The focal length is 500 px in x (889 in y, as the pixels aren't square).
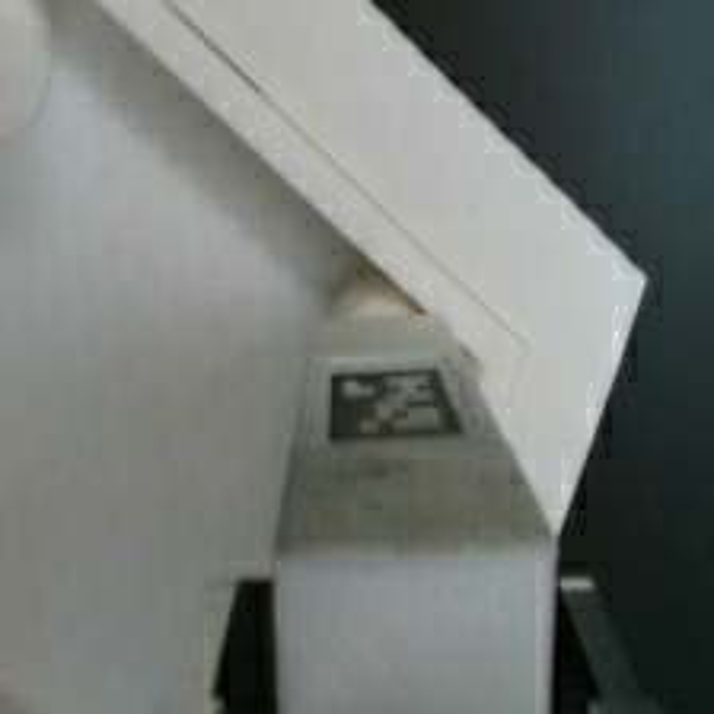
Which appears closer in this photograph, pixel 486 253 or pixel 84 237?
pixel 486 253

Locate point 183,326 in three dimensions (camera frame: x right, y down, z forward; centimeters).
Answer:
(-5.0, -0.4, 14.2)

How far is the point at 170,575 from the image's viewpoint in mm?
151

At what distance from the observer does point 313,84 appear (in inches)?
4.22

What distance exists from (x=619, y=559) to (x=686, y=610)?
0.079 ft

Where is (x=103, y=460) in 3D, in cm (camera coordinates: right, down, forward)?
(-7.5, 1.8, 14.8)

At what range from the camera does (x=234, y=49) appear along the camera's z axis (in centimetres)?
10.7

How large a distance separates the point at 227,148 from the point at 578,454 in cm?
10.0

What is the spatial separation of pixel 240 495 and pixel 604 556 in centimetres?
10.9

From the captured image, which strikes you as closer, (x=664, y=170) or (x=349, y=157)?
(x=349, y=157)

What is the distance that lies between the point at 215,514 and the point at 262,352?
0.104ft

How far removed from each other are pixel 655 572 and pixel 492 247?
0.089 m

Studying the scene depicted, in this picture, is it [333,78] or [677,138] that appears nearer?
[333,78]

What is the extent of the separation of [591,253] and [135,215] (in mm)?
117

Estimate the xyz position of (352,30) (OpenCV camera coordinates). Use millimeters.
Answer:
(-2, -38, 105)

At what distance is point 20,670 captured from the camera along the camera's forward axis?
0.508 ft

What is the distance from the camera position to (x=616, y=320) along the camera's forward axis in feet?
0.375

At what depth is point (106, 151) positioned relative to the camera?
13.7cm

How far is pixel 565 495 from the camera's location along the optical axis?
0.394 feet

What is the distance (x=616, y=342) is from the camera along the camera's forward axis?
0.115m

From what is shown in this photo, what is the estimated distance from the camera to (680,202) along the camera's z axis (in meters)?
0.140
